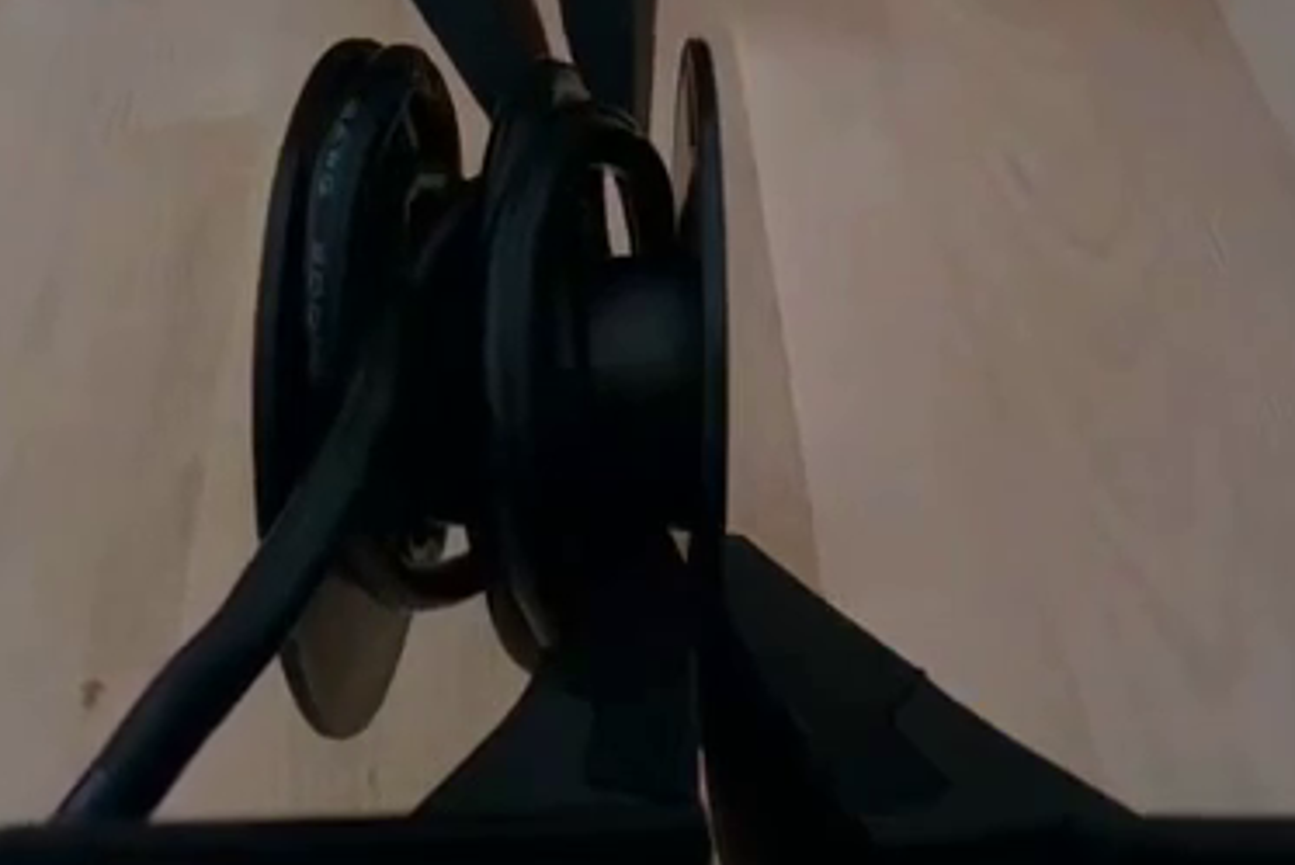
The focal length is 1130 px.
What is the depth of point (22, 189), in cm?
29.7
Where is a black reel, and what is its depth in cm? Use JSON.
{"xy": [557, 446], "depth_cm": 10.7}
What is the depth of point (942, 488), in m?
0.229
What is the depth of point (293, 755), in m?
0.210
